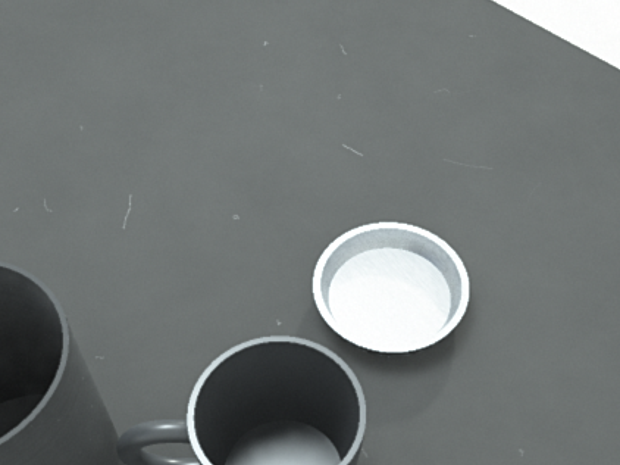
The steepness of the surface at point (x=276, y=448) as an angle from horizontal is 0 degrees.
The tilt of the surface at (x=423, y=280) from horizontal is 0 degrees.
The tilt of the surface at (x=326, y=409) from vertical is 7 degrees.
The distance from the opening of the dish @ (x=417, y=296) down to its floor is 1.2 centimetres.
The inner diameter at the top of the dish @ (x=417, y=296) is 7.4 centimetres.
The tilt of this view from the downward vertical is 38 degrees.
